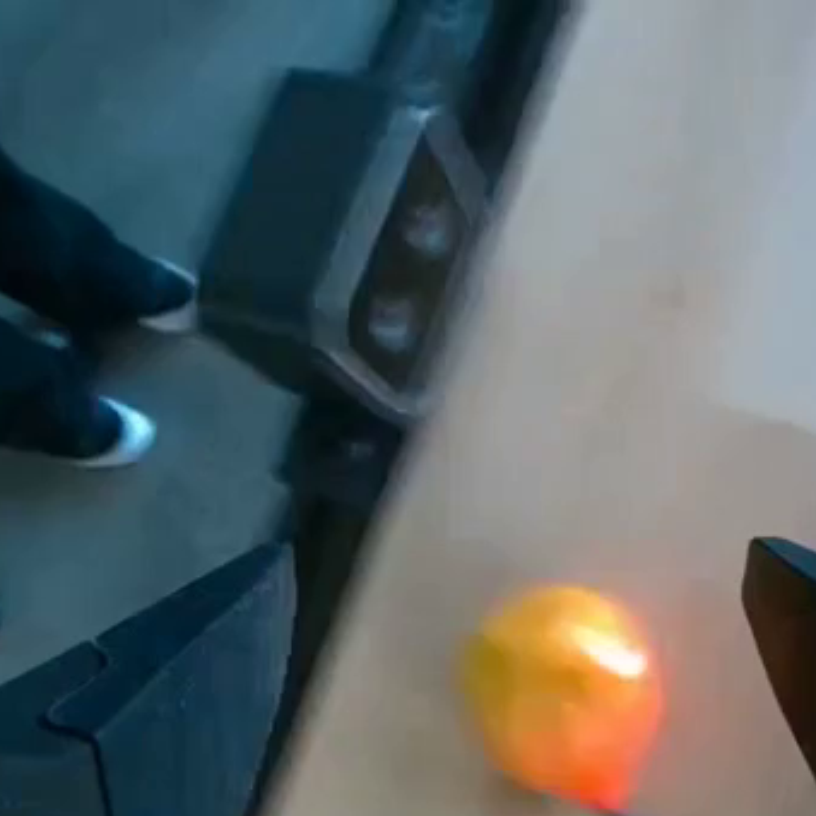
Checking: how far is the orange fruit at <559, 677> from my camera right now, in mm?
Around 115 millimetres

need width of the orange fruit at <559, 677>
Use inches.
Around 1.2 inches

